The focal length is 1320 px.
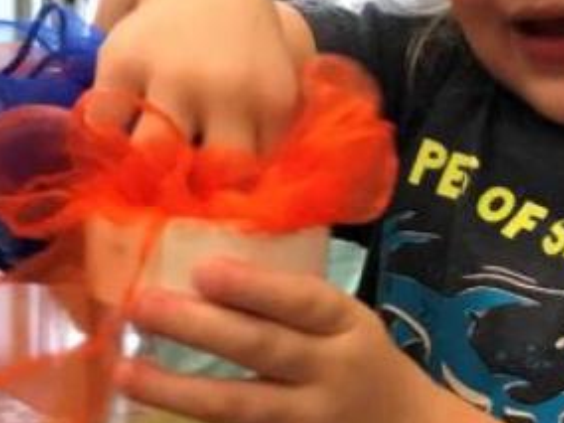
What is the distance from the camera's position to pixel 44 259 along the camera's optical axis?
357 millimetres

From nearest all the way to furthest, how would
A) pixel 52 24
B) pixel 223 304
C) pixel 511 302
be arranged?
1. pixel 223 304
2. pixel 52 24
3. pixel 511 302

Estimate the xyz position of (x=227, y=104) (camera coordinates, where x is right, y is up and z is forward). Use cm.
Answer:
(-1, 3, 34)

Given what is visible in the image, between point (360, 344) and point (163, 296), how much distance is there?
46mm

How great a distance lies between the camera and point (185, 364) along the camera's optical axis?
0.31 meters

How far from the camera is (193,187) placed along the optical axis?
0.30 m

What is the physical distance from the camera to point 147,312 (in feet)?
0.93

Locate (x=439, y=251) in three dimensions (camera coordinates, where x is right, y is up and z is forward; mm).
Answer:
(66, -17, 548)

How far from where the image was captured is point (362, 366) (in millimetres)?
299

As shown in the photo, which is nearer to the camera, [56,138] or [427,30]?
[56,138]

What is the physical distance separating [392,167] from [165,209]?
71 millimetres

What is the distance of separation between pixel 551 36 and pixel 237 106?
204 mm

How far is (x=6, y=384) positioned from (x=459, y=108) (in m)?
0.28

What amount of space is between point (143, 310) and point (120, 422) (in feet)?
0.17

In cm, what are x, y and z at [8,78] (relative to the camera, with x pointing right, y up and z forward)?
(-8, 4, 39)

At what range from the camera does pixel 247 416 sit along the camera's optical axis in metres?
0.29

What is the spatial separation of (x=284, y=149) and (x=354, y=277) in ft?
0.27

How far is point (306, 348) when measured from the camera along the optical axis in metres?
0.29

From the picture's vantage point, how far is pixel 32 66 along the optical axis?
0.39 metres

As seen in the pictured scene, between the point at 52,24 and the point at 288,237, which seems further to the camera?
the point at 52,24

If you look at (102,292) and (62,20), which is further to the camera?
(62,20)

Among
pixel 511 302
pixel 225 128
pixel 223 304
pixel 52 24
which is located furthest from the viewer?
pixel 511 302

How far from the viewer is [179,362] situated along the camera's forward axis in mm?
308
